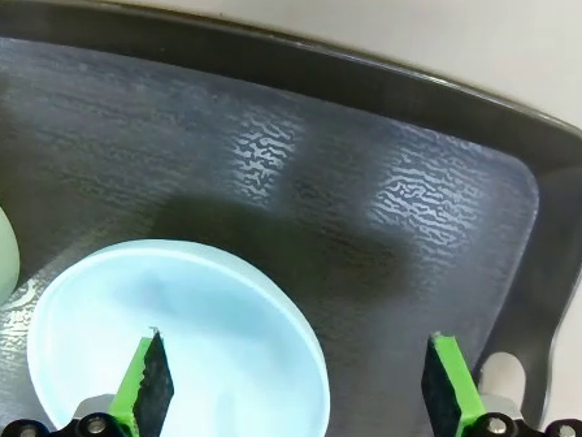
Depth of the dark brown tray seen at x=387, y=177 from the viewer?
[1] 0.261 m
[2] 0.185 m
[2]
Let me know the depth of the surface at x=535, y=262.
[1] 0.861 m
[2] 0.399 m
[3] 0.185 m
[3]
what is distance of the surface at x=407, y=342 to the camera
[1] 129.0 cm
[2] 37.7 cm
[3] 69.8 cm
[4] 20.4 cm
[4]
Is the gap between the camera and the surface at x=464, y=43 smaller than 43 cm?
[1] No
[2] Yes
[2]
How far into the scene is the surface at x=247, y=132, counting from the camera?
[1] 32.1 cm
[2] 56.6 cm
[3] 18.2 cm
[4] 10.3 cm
[3]
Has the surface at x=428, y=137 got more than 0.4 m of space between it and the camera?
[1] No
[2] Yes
[1]
